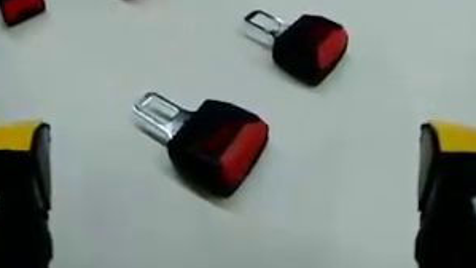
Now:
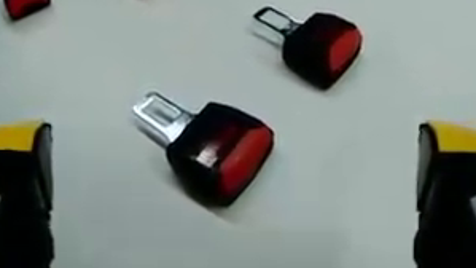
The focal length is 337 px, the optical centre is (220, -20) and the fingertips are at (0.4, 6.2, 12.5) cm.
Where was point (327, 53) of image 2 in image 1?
[315, 52]
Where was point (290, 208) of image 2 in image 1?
[287, 200]
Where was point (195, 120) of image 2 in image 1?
[193, 117]
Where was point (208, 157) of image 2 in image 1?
[208, 151]
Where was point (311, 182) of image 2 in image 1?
[305, 174]
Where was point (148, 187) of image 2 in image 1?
[148, 182]
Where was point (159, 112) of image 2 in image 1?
[158, 111]
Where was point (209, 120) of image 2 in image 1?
[207, 116]
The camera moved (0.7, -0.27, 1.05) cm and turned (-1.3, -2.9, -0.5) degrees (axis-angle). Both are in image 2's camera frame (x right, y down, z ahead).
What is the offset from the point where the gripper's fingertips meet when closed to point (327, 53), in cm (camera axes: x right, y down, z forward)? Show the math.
Same point in image 1: (315, 52)
Lens distortion: small
With the camera's turn undone = (315, 52) rotated by (1.3, 2.9, 0.5) degrees = (333, 46)
Parallax in y = 46 - 53 = -7 px, too small to triangulate
Depth by eye ≈ 21.0 cm
Right of the camera ≈ 7.0 cm
Down from the camera ≈ 4.8 cm
From the fingertips = (right, down, depth) - fingertips = (7.0, 4.8, 21.0) - (0.4, 6.2, 12.5) = (6.6, -1.4, 8.5) cm
Between the fingers? no
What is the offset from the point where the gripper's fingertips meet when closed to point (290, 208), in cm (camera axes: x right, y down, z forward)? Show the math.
Same point in image 1: (287, 200)
Lens distortion: too large to triangulate
Depth by eye ≈ 14.8 cm
Right of the camera ≈ 3.7 cm
Down from the camera ≈ 12.2 cm
From the fingertips = (right, down, depth) - fingertips = (3.7, 12.2, 14.8) - (0.4, 6.2, 12.5) = (3.3, 6.0, 2.3) cm
Between the fingers? no
